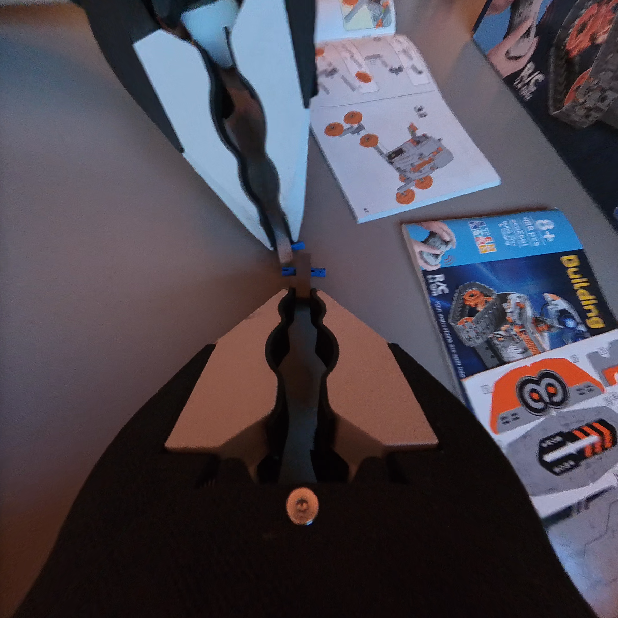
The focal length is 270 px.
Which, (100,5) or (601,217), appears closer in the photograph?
(100,5)

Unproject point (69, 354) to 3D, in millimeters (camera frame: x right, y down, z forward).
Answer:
(-123, 24, 139)

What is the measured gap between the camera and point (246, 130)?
0.205 meters

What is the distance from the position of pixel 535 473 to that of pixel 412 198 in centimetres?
18.0

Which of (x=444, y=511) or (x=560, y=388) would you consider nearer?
(x=444, y=511)

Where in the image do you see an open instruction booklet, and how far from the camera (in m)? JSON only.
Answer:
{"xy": [405, 147], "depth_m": 0.217}

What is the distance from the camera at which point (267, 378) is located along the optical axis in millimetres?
82

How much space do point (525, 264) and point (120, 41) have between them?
0.247 metres

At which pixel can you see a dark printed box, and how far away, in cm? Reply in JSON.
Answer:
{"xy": [564, 58], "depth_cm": 21.6}

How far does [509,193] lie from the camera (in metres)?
0.214

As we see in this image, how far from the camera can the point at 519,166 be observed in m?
0.226

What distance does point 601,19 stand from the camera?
19.3cm

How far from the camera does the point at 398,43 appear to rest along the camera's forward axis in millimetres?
251

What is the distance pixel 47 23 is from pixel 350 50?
9.55 inches

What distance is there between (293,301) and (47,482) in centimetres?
13.6

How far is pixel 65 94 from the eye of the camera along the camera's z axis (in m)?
0.197

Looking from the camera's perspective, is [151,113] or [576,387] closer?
[151,113]

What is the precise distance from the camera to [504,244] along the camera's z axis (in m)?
0.189

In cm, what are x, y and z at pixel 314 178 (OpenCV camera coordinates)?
(0.3, -9.3, 19.8)
